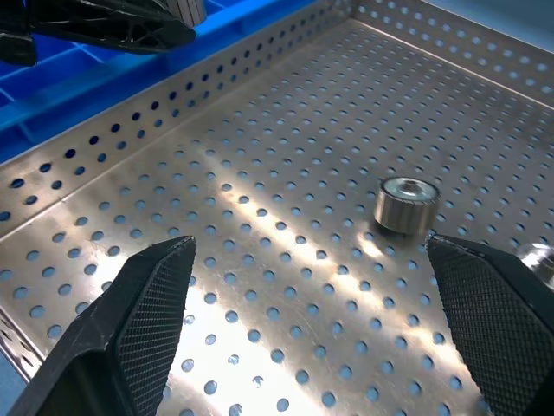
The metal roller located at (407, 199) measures 3.5 cm across.
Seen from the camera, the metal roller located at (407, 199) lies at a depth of 20.9 cm.
